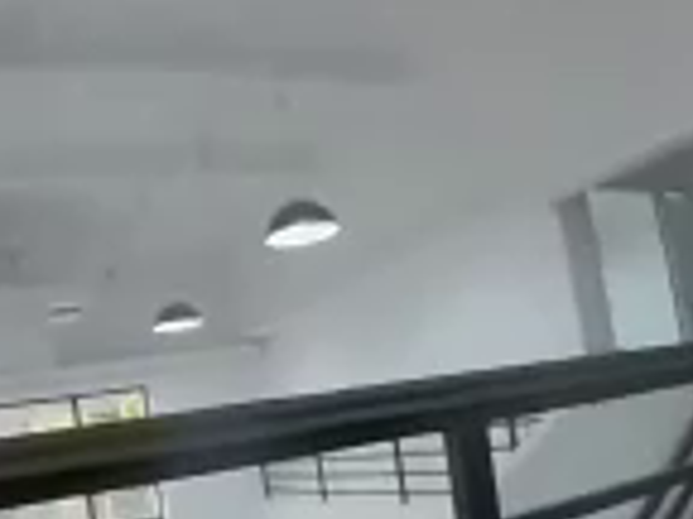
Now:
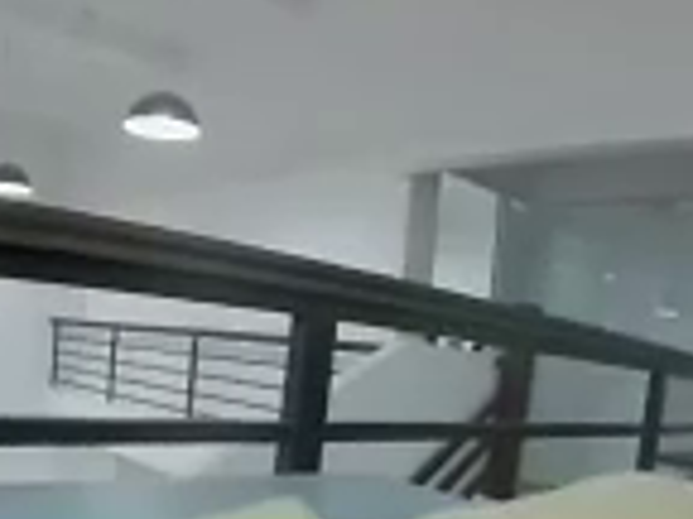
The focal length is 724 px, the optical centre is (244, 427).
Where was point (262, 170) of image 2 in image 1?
[410, 244]
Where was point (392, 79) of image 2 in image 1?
[506, 119]
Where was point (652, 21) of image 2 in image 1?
out of view
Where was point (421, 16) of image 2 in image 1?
[513, 50]
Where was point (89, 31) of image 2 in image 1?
[211, 164]
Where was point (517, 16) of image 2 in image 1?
[604, 19]
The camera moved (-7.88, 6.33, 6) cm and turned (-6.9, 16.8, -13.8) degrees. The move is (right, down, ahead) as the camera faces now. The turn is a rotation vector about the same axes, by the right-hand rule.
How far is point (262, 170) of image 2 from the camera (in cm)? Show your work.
In image 1: (410, 244)
Lens distortion: too large to triangulate
Estimated depth ≈ 635.0 cm
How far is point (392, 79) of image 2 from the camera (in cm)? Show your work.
In image 1: (506, 119)
Lens distortion: too large to triangulate
Estimated depth ≈ 511.3 cm
